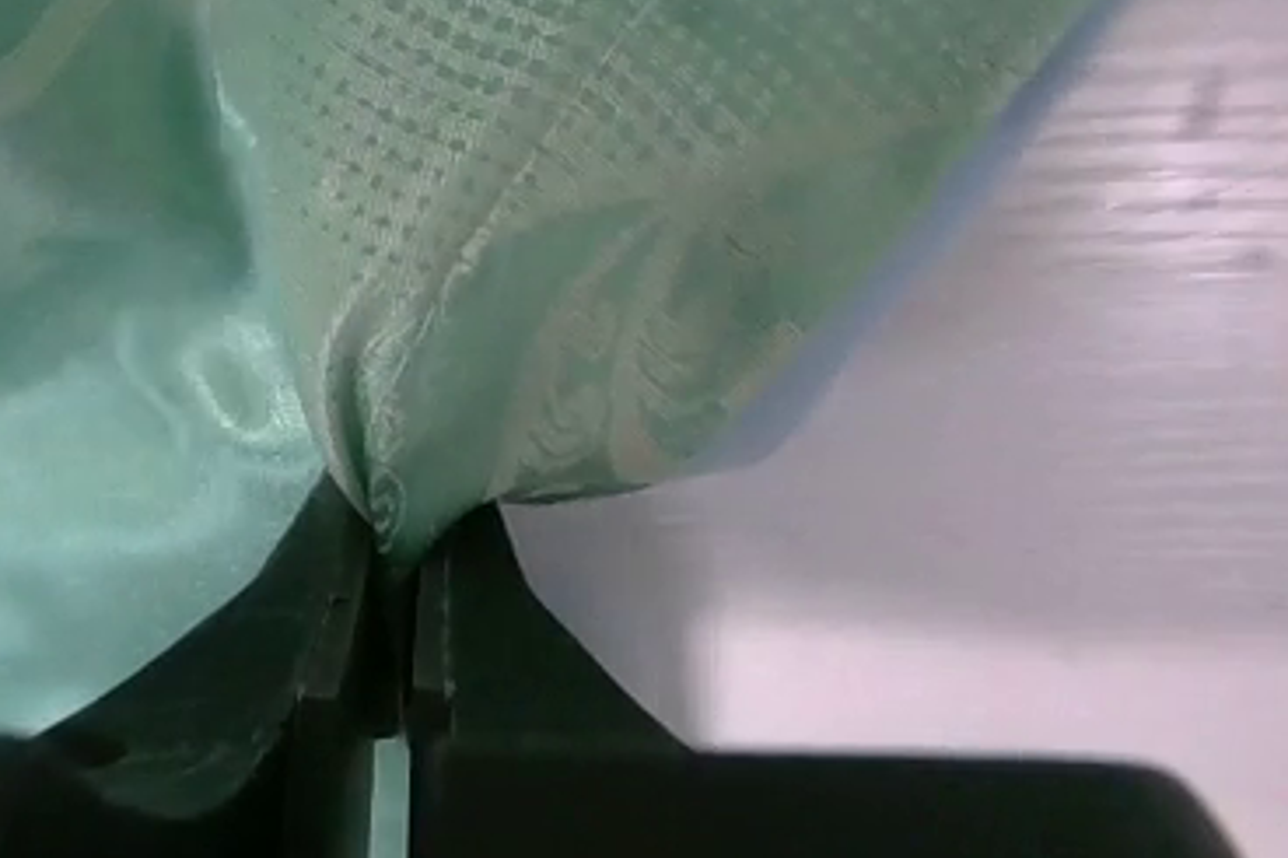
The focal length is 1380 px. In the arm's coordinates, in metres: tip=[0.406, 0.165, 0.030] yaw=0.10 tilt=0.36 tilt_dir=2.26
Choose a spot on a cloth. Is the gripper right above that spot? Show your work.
Cloth: at (33, 29)
Where the gripper would land: (433, 438)
Gap right in the image ≈ -0.039 m
Gap up in the image ≈ 0.047 m
Image right, in the arm's axes = (cos(yaw), sin(yaw)) = (cos(0.10), sin(0.10)) = (0.995, 0.100)
Image up, in the arm's axes = (-sin(yaw), cos(yaw)) = (-0.100, 0.995)
Move = gap right · image right + gap up · image up = -0.039 · (0.995, 0.100) + 0.047 · (-0.100, 0.995) = (-0.044, 0.043) m
Goal = tip + move = (0.406, 0.165) + (-0.044, 0.043) = (0.362, 0.208) m
Length of the move = √((-0.044)² + 0.043²) = 0.062 m
Lined up (within 0.02 m)? 0.062 ≥ 0.02, so no
